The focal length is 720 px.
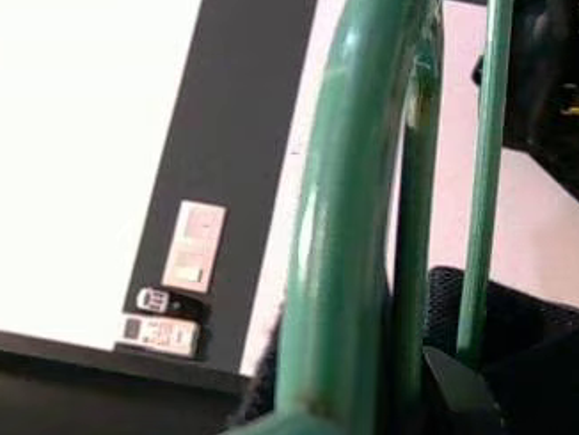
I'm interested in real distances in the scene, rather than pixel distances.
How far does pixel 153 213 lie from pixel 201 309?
20.0 centimetres

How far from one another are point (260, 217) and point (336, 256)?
1.270 meters

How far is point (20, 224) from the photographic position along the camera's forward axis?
1.355 meters

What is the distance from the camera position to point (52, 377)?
130.1 cm

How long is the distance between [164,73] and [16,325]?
54.1 centimetres

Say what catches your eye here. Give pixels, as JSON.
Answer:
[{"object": "green hanger", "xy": [356, 315]}]

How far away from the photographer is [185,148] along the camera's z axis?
4.522 feet

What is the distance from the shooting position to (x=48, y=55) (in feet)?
4.738

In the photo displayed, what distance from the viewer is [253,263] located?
1.311 m

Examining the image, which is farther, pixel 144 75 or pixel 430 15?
pixel 144 75

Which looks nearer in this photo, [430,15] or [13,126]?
[430,15]

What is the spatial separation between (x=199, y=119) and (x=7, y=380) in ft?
1.934

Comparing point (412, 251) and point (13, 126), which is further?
point (13, 126)

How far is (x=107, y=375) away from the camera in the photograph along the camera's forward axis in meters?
1.297

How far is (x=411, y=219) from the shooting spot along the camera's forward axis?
0.104 meters

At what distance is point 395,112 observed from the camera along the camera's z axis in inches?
2.71

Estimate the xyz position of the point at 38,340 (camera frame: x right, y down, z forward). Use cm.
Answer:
(-44.3, 21.9, 128.9)

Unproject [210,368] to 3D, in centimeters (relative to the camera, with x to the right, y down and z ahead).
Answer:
(-14.0, 26.8, 126.5)
